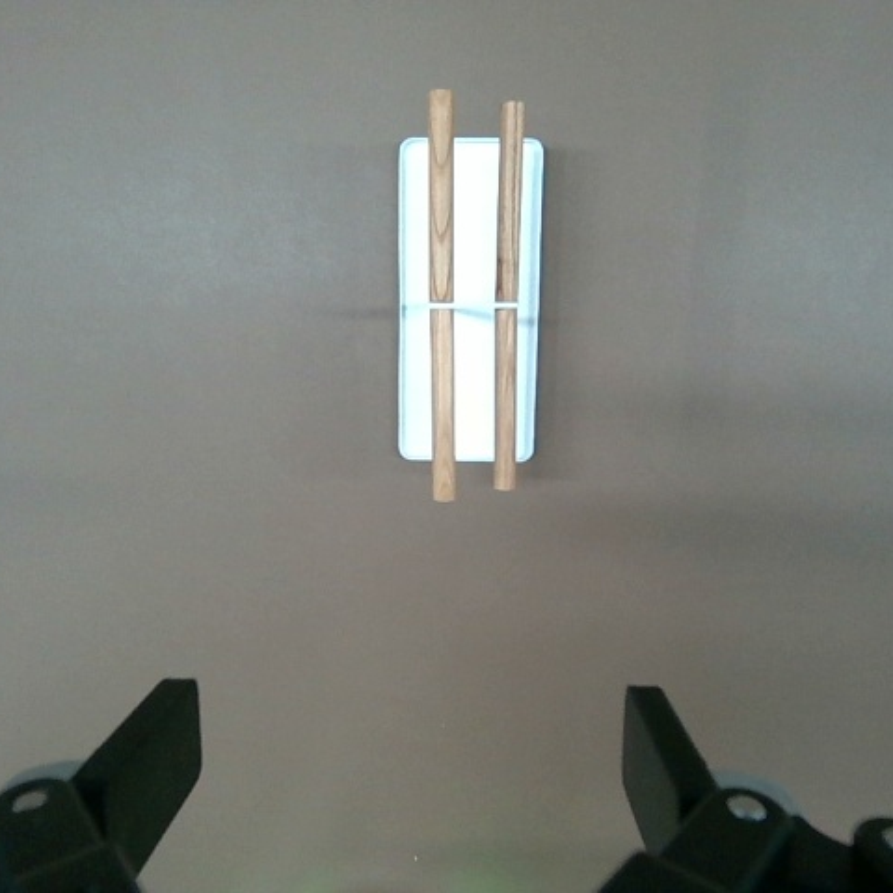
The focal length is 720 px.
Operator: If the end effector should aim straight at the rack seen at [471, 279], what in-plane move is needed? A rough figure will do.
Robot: 2 cm right / 16 cm up
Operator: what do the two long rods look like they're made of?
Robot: Light brown wood
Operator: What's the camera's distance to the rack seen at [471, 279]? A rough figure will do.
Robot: 53 cm
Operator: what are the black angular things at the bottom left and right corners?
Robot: They look like the gripper's own fingers.
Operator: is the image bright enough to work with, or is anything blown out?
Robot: It's bright enough overall, but the white surface in the middle is close to blown out.
